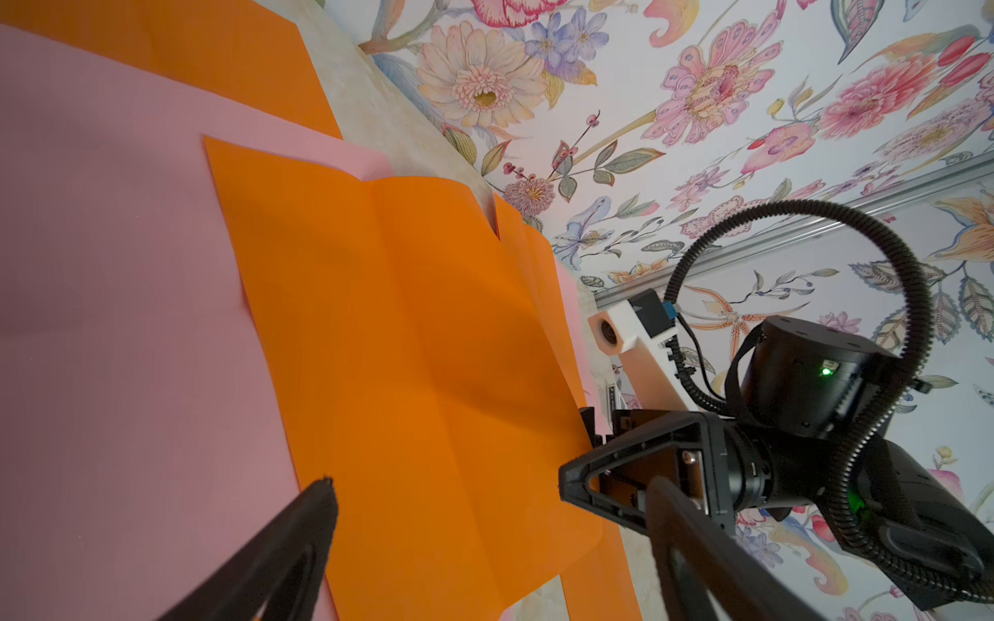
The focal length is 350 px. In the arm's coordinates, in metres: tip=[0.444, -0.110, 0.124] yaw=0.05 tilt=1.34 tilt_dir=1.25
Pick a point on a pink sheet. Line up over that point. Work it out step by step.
Pink sheet: at (146, 469)
Spot straight below the gripper: (270, 531)
Error right in the picture ≈ -0.048 m
Error up in the picture ≈ 0.012 m
Picture right, in the arm's axes = (cos(yaw), sin(yaw)) = (cos(0.05), sin(0.05)) = (0.999, 0.050)
Picture up, in the arm's axes = (-sin(yaw), cos(yaw)) = (-0.050, 0.999)
Move = error right × picture right + error up × picture up = -0.048 × (0.999, 0.050) + 0.012 × (-0.050, 0.999) = (-0.049, 0.010) m
New position = tip + move = (0.444, -0.110) + (-0.049, 0.010) = (0.395, -0.100) m
Distance to move = √((-0.049)² + 0.010²) = 0.050 m
Lined up already (within 0.02 m)? 0.050 ≥ 0.02, so no
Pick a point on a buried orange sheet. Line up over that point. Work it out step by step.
Buried orange sheet: at (426, 397)
Spot straight below the gripper: (270, 531)
Error right in the picture ≈ 0.077 m
Error up in the picture ≈ 0.082 m
Picture right, in the arm's axes = (cos(yaw), sin(yaw)) = (cos(0.05), sin(0.05)) = (0.999, 0.050)
Picture up, in the arm's axes = (-sin(yaw), cos(yaw)) = (-0.050, 0.999)
Move = error right × picture right + error up × picture up = 0.077 × (0.999, 0.050) + 0.082 × (-0.050, 0.999) = (0.073, 0.086) m
New position = tip + move = (0.444, -0.110) + (0.073, 0.086) = (0.517, -0.024) m
Distance to move = √(0.073² + 0.086²) = 0.113 m
Lined up already (within 0.02 m)? 0.113 ≥ 0.02, so no
